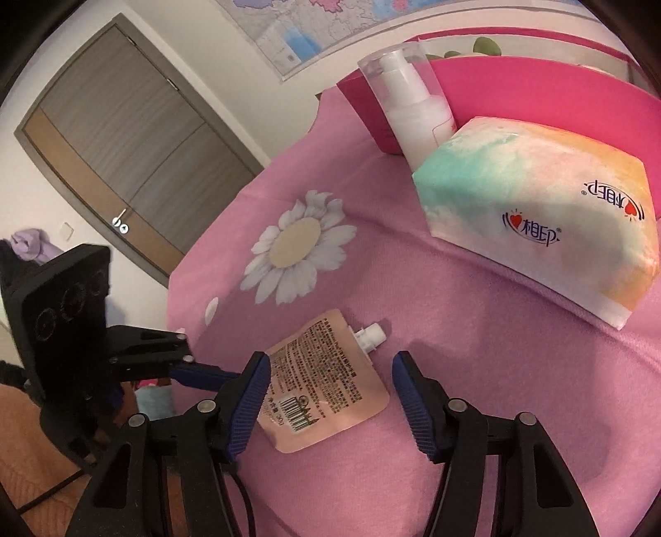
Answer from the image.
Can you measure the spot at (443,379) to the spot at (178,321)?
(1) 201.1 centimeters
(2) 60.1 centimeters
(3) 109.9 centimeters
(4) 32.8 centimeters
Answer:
(4)
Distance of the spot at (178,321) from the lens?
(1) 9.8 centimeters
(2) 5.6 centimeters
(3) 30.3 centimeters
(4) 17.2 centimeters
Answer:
(3)
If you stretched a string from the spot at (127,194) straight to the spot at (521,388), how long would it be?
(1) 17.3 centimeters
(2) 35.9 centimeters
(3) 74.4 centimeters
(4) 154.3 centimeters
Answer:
(4)
